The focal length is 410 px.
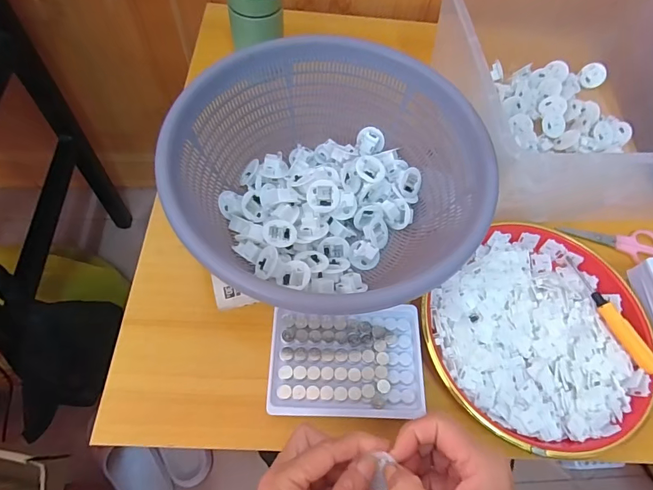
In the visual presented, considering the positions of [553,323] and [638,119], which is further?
[638,119]

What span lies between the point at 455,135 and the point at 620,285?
0.227 metres

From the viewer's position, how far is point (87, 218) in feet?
3.305

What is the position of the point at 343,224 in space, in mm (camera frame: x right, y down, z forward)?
(18, -22, 440)

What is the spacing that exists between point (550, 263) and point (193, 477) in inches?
26.94

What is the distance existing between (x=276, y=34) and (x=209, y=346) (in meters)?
0.376

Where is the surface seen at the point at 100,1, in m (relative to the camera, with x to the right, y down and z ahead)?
(-0.338, -0.365, 0.617)

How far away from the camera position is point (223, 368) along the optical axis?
37.4 cm

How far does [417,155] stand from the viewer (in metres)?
0.457

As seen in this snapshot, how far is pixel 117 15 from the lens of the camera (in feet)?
2.085

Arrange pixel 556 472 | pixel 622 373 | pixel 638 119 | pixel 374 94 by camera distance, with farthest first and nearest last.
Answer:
pixel 556 472 → pixel 638 119 → pixel 374 94 → pixel 622 373

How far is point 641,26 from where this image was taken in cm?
53.4

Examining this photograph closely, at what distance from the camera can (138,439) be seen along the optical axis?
1.118 feet

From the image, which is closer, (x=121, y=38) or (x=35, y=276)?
(x=35, y=276)

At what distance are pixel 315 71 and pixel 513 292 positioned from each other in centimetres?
30.7

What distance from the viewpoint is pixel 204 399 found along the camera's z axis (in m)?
0.362

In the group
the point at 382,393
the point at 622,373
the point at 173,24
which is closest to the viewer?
the point at 382,393

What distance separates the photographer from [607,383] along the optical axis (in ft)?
1.222

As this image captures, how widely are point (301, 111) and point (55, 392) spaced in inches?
22.12

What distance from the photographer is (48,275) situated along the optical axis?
0.756m

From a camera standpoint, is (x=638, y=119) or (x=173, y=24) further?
(x=173, y=24)

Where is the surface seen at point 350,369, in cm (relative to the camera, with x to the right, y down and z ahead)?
(2.0, 10.5, 34.7)

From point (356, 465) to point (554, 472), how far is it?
0.728 m
